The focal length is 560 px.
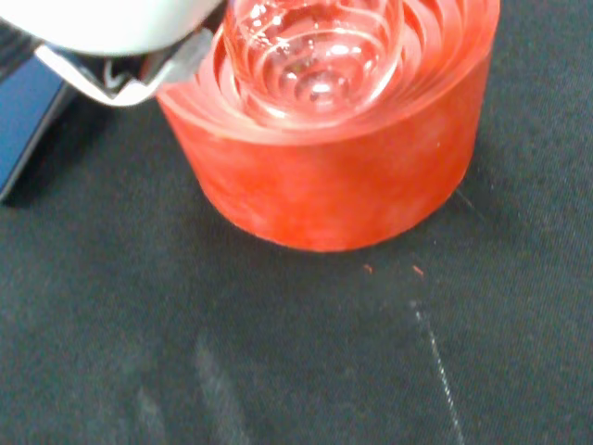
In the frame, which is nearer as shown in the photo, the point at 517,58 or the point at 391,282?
the point at 391,282

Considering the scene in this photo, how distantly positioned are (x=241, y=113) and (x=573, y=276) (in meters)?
0.098

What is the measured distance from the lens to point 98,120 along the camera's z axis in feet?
0.666

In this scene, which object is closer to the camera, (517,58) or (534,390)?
(534,390)

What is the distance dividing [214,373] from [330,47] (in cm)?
9.2

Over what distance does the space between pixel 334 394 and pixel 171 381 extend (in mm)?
43

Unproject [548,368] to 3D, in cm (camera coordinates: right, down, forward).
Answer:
(6.0, 3.5, 13.9)

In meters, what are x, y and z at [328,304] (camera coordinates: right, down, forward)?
(0.008, 0.022, 0.155)

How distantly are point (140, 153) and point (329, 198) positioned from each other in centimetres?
8.1

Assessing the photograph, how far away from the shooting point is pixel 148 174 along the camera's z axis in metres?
0.187

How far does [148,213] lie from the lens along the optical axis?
0.179 meters

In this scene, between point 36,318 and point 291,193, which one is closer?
point 291,193

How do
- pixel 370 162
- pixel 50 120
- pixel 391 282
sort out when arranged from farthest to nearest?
pixel 50 120
pixel 391 282
pixel 370 162

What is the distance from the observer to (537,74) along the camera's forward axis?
0.187 meters

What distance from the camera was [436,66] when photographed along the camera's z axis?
14.3 cm

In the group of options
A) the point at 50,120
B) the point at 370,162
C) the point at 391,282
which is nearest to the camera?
the point at 370,162

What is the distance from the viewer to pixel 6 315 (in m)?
0.167

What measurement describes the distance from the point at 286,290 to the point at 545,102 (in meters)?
0.102

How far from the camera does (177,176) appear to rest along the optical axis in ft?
0.608

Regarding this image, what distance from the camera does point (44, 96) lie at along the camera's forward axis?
0.179 metres

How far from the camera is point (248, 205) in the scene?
0.155 metres

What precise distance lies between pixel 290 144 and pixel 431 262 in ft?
0.189

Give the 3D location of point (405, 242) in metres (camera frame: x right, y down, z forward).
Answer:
(0.030, 0.006, 0.162)
